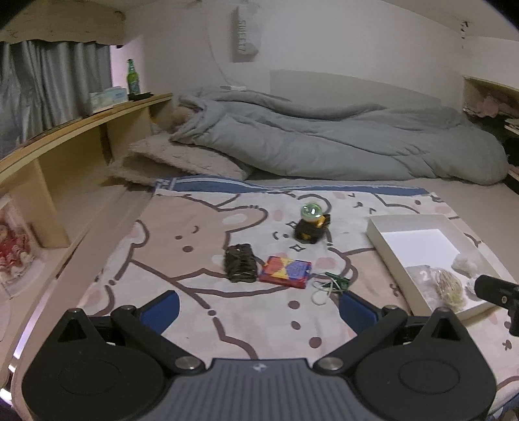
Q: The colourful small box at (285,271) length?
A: Estimated 3.8 inches.
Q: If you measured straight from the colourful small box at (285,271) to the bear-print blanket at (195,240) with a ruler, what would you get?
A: Approximately 9.2 inches.
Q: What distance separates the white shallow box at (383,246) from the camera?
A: Estimated at 19.0 inches.
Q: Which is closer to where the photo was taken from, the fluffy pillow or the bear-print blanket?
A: That would be the bear-print blanket.
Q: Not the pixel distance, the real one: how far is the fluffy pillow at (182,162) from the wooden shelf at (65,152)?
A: The distance is about 20.2 inches.
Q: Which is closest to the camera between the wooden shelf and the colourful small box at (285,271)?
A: The colourful small box is nearer.
